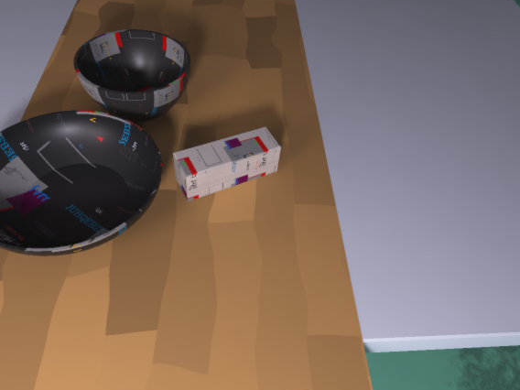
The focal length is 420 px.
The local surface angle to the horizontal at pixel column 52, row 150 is 41°.
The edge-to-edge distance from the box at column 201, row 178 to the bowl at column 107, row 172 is 12 millimeters.
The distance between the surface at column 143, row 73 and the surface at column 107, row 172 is 142 millimeters.
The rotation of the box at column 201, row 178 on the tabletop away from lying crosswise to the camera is 28°.
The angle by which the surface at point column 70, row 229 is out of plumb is 90°.
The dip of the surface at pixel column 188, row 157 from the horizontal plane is 0°.
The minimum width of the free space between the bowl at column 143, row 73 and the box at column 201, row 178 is 63 millimeters.
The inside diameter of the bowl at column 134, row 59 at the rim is 104 millimeters.
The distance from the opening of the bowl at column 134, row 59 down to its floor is 54 millimeters.
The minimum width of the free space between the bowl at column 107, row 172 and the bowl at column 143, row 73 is 14 millimeters.
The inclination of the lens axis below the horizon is 51°.
